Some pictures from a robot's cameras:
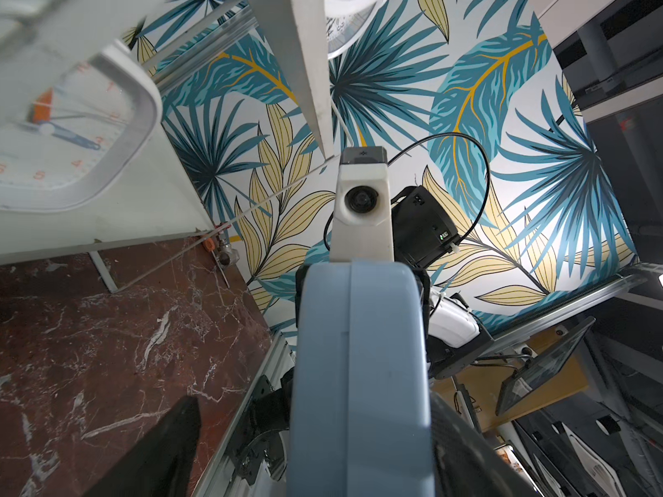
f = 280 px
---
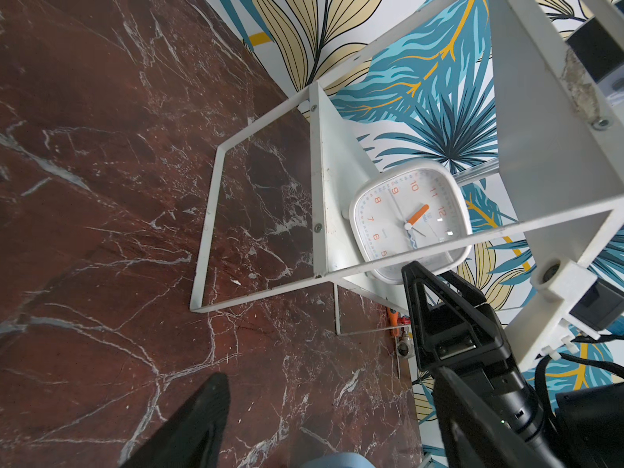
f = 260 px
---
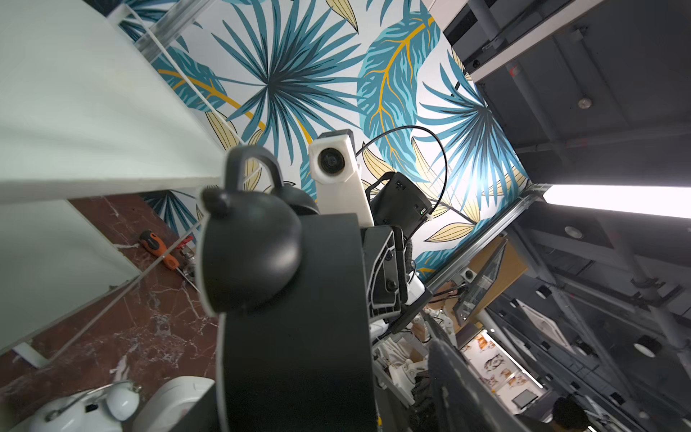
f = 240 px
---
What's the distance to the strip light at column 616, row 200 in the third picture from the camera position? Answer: Roughly 55.2 cm.
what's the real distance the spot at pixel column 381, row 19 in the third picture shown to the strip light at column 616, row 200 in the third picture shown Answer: Roughly 72.4 cm.
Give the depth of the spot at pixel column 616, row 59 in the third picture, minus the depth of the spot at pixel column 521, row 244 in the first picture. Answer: 131.4 cm.
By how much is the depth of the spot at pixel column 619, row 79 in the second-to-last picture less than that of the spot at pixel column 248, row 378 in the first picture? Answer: 39.6 cm.
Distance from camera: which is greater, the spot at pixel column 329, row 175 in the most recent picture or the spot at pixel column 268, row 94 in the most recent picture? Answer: The spot at pixel column 268, row 94 in the most recent picture.
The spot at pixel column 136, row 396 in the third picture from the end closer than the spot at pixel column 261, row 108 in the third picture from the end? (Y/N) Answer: Y.
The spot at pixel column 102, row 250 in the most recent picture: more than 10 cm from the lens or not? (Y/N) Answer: Y.
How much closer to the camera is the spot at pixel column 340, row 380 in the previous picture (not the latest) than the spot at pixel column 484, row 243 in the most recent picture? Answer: 34.6 cm.
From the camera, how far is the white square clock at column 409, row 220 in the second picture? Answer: Roughly 22.3 cm.
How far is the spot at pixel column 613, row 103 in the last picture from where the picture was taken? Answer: Roughly 229.8 cm.
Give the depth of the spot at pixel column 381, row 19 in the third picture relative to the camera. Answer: Roughly 68.5 cm.
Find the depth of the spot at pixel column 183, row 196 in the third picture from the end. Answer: Roughly 30.6 cm.
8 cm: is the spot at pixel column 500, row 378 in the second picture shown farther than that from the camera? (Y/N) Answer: Y.
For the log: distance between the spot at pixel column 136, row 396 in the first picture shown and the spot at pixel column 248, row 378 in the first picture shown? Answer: Roughly 26.7 cm.
